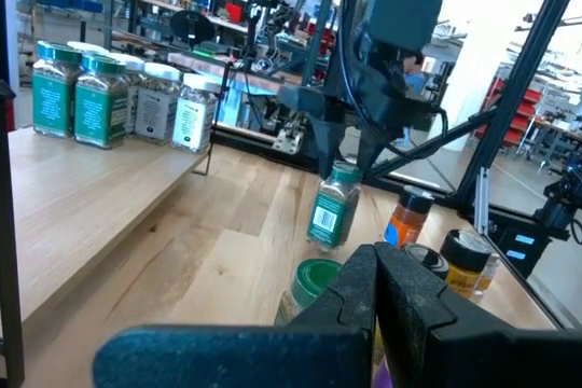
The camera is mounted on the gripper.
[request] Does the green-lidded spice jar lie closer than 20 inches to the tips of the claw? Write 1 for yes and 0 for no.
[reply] 1
